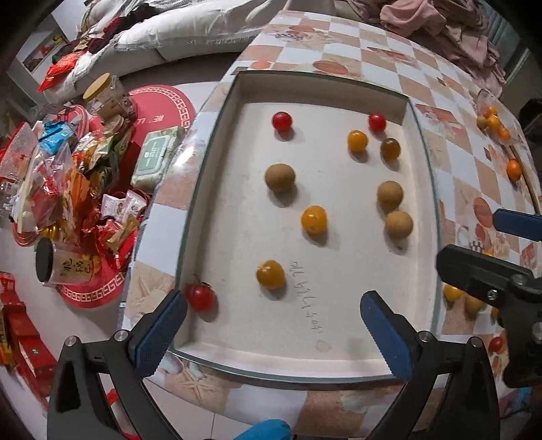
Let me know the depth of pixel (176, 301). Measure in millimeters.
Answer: 94
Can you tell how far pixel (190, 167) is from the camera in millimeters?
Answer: 199
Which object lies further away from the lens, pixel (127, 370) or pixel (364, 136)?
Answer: pixel (364, 136)
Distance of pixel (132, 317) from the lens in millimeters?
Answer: 165
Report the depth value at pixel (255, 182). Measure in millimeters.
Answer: 186
